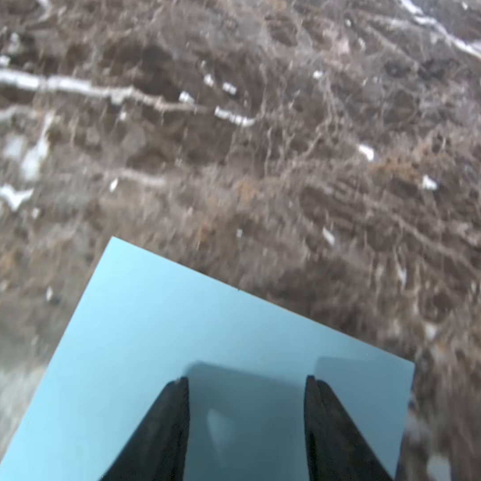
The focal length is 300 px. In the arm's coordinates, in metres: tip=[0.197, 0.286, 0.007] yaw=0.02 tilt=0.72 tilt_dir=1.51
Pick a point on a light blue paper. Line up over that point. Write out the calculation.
Light blue paper: pixel (162, 324)
Going straight down, the gripper lands at: (243, 387)
Offset right in the picture ≈ -0.029 m
Offset up in the picture ≈ 0.019 m
Picture right, in the arm's axes = (cos(yaw), sin(yaw)) = (cos(0.02), sin(0.02)) = (1.000, 0.020)
Picture up, in the arm's axes = (-sin(yaw), cos(yaw)) = (-0.020, 1.000)
Move = offset right × picture right + offset up × picture up = -0.029 × (1.000, 0.020) + 0.019 × (-0.020, 1.000) = (-0.029, 0.018) m
New position = tip + move = (0.197, 0.286) + (-0.029, 0.018) = (0.168, 0.304) m
Distance to move = √((-0.029)² + 0.018²) = 0.034 m
Lined up to begin with (within 0.02 m)? 0.034 ≥ 0.02, so no
